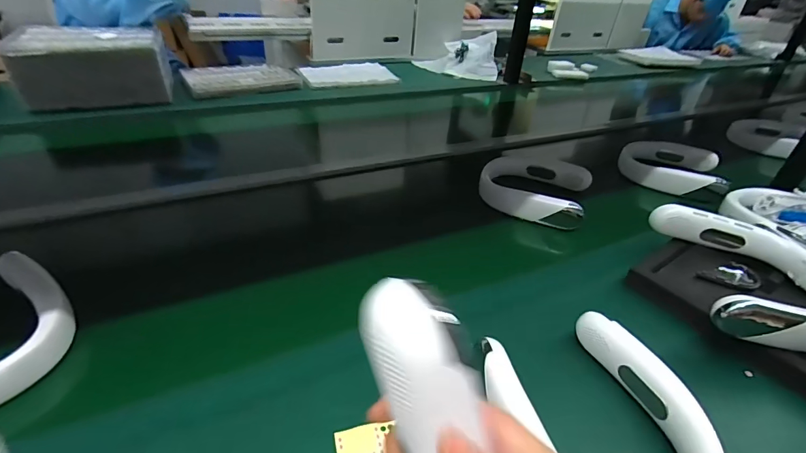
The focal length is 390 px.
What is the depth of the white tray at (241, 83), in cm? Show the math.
Opposite edges: (186, 86), (299, 75)
True size ≈ 36.3 cm
Size in pixels = √((299 − 186)² + (86 − 75)²) = 114 px
Depth = focal length × true size / size in pixels = 390 × 36.3 / 114 = 124.2 cm
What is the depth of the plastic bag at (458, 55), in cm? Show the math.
Opposite edges: (411, 62), (494, 59)
True size ≈ 32.7 cm
Size in pixels = √((494 − 411)² + (62 − 59)²) = 83 px
Depth = focal length × true size / size in pixels = 390 × 32.7 / 83 = 153.7 cm
